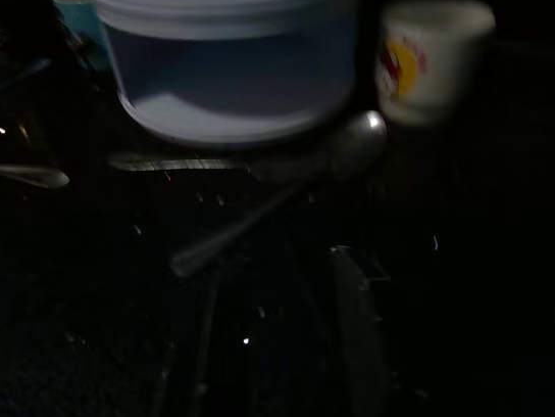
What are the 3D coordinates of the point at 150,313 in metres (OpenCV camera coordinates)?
(-0.079, 0.065, 0.255)

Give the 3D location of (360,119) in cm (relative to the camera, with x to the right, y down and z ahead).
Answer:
(7.2, -7.8, 36.2)

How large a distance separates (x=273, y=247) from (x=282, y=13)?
163 mm

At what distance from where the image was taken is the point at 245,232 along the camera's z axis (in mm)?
308

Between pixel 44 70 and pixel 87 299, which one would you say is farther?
pixel 44 70

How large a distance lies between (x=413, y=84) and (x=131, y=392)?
306 millimetres

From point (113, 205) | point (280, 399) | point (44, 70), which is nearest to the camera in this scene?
point (280, 399)

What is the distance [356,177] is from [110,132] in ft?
0.801

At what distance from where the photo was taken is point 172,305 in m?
0.260

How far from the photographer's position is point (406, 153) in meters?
0.362

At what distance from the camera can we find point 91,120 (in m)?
0.421

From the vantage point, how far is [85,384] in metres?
0.222

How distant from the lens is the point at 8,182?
0.350m

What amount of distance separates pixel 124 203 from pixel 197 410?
0.294 meters

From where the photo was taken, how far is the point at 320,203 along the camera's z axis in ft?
1.073

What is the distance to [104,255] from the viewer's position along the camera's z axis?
289 mm

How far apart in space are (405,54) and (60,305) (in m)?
0.315

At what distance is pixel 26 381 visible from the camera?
222 millimetres

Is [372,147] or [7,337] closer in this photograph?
[7,337]

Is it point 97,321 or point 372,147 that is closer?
point 97,321

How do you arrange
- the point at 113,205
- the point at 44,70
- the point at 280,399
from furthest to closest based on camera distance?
the point at 44,70
the point at 113,205
the point at 280,399

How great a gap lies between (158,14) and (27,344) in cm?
23.3

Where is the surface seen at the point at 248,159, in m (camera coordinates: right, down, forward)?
(-0.026, -0.042, 0.360)
